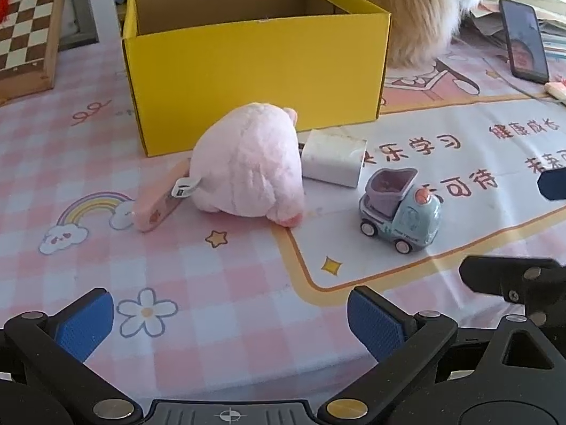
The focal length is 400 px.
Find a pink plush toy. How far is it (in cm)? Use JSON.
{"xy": [246, 163], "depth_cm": 24.9}
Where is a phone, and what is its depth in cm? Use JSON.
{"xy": [528, 64], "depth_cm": 47.6}
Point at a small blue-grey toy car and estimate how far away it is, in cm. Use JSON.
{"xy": [398, 209], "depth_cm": 25.4}
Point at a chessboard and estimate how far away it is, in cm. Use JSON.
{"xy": [12, 62], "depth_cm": 46.4}
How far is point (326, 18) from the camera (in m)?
0.303
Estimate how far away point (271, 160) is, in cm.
25.0
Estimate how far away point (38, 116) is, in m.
0.442
